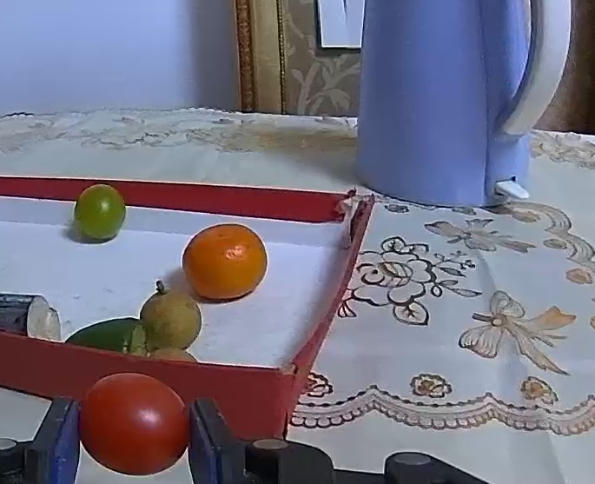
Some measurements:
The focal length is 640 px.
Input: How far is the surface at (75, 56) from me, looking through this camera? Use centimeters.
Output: approx. 104.8 centimeters
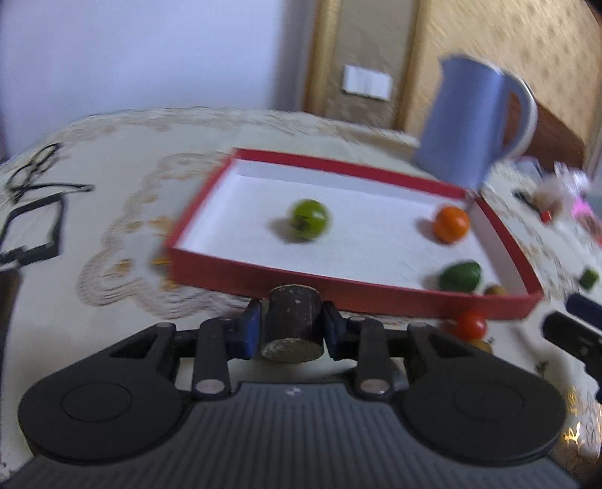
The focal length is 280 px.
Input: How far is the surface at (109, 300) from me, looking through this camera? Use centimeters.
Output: approx. 16.1 centimeters
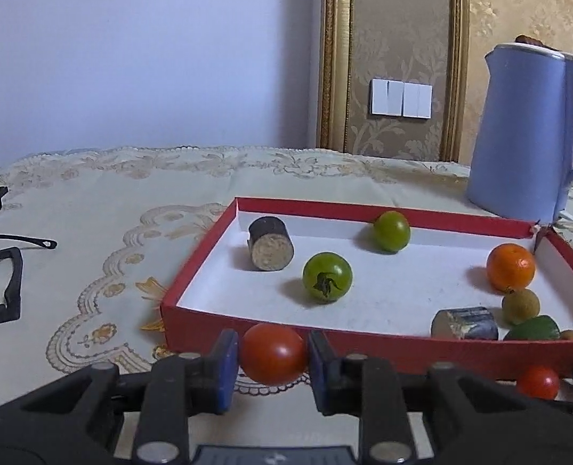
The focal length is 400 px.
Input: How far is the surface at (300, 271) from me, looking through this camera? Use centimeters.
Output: approx. 31.4 centimeters
